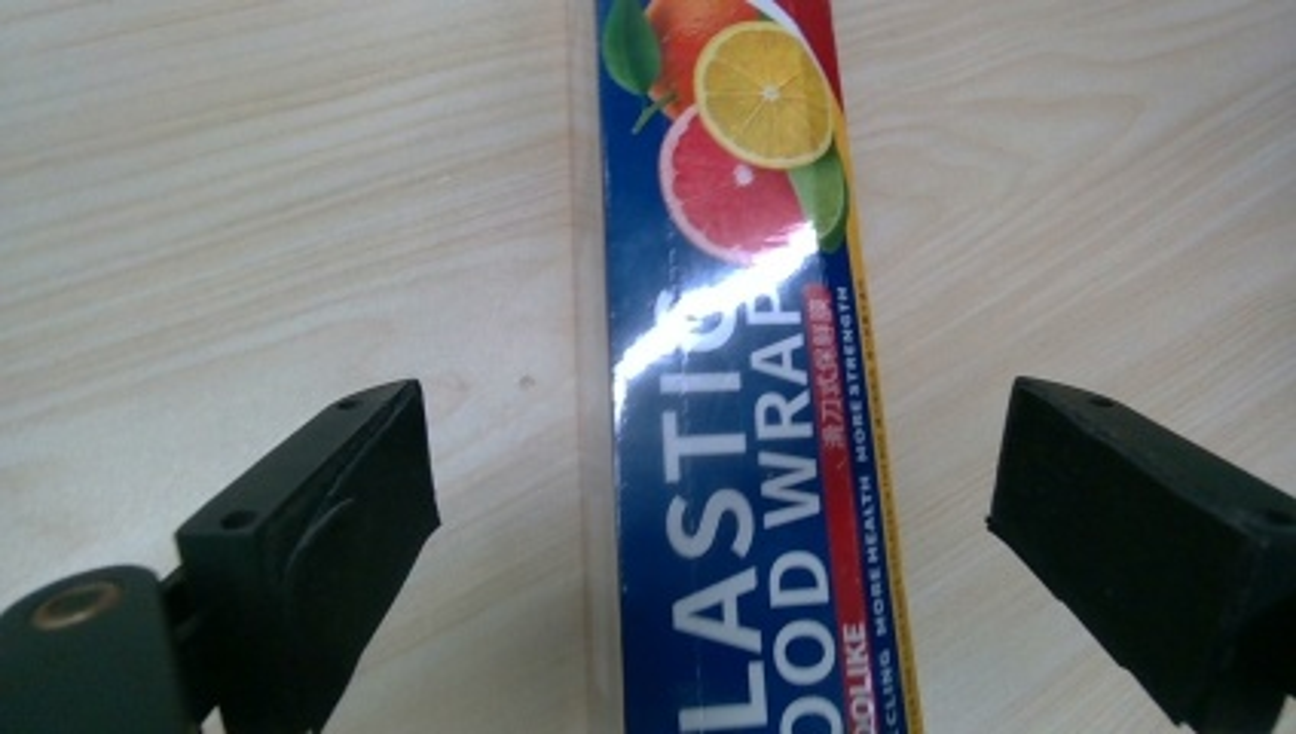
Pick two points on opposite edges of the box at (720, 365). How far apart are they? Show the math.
Real size: about 4.8 cm
Endpoints: (612, 368), (875, 363)
Apparent size = sqrt((875 - 612)^2 + (368 - 363)^2) = 263 px
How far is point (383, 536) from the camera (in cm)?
8.2
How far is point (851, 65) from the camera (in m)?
0.20
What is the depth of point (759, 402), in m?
0.11
